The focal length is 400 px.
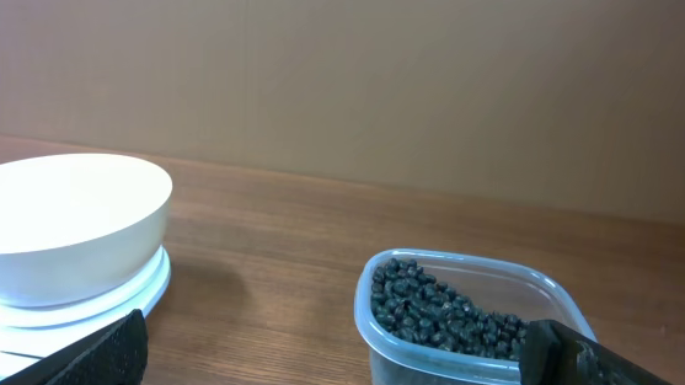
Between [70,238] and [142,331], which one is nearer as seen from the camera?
[142,331]

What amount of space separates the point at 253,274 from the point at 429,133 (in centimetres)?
34.1

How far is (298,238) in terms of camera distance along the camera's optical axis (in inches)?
18.71

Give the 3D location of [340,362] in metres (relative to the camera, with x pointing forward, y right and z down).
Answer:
(0.317, -0.002, 0.135)

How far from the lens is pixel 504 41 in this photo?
53.6 cm

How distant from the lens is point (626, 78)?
539 millimetres

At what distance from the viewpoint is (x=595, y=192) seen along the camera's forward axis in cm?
61.0

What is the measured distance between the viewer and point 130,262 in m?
0.299

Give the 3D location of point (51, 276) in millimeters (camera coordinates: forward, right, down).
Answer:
(258, -191, 55)

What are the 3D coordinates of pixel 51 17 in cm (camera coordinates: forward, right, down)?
(58.9, -43.6, -26.1)

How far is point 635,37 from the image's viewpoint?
0.517 meters

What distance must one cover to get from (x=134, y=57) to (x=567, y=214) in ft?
2.299

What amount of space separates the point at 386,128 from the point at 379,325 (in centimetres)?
39.7

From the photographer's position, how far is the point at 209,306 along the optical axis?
1.174ft

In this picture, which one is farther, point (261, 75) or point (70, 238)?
point (261, 75)

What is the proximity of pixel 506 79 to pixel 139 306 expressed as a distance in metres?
0.522

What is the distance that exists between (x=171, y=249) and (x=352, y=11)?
1.254 ft

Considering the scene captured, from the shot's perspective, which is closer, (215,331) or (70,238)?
(215,331)

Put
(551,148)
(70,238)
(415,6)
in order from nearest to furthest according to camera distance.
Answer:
(70,238)
(415,6)
(551,148)

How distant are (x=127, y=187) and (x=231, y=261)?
125mm

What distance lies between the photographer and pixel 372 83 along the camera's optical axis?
1.896 feet

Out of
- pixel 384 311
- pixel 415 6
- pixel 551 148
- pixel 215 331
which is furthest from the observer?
pixel 551 148

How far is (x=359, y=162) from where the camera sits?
63.1 cm
